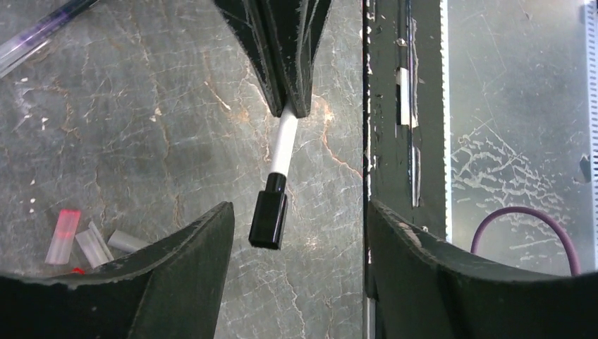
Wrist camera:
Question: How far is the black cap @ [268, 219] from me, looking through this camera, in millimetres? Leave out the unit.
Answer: 129

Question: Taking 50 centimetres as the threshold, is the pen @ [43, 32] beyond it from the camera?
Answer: No.

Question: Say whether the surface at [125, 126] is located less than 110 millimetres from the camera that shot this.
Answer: No.

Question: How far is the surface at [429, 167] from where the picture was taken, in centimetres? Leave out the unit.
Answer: 37.4

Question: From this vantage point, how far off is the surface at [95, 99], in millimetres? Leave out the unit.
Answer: 242

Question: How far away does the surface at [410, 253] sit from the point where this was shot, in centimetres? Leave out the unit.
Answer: 8.7

